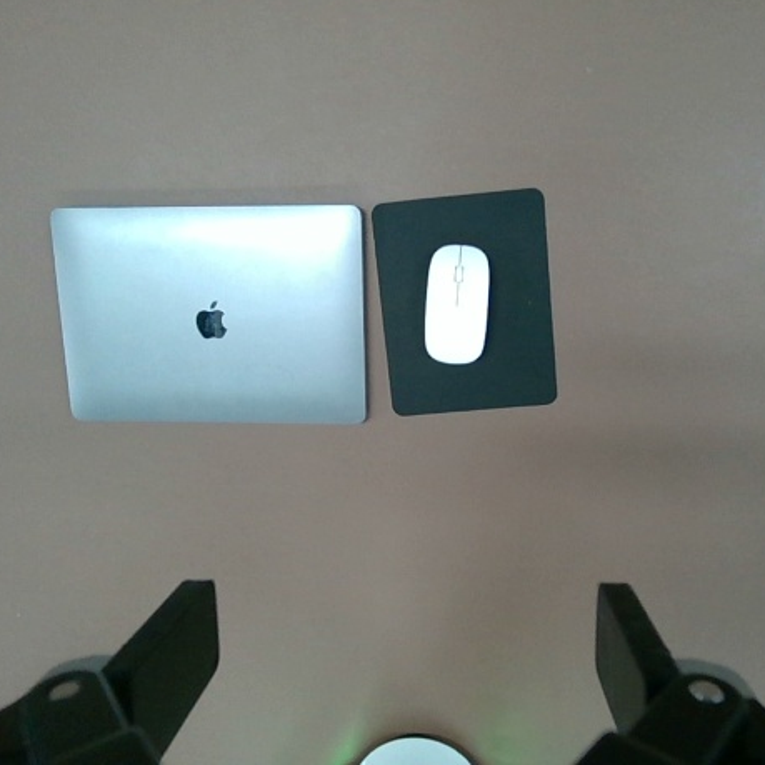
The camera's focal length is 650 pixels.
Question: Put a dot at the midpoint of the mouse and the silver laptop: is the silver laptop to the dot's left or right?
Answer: Left

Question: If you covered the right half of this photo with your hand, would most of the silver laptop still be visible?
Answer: Yes

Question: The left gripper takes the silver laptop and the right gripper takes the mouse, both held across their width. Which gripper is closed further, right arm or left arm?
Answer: Right arm

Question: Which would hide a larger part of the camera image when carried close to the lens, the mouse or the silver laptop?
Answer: The silver laptop

